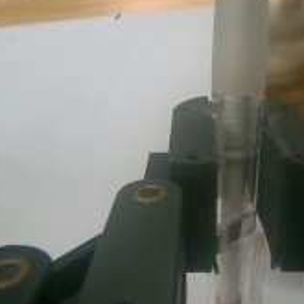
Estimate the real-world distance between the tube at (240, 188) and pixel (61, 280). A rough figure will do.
They're about 0.05 m apart.
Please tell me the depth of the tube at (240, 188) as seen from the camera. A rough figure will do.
Depth: 0.10 m.
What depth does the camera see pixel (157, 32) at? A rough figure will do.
I'd say 0.33 m.
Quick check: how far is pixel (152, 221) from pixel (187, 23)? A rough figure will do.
It comes to 0.28 m.
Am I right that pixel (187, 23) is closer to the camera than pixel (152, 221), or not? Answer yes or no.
No.
